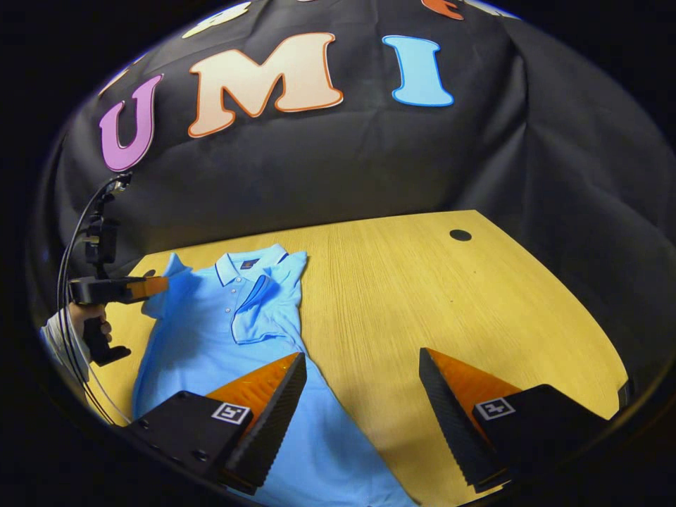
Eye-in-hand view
- larger camera distance point <307, 411> or point <248, 161>: point <248, 161>
- measured depth of point <256, 186>: 20 inches
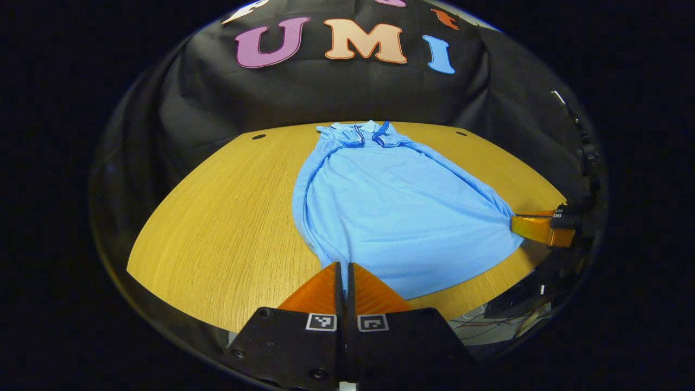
- larger camera distance point <244, 138> or point <411, 258>: point <244, 138>
- measured depth of point <272, 165>: 13 inches
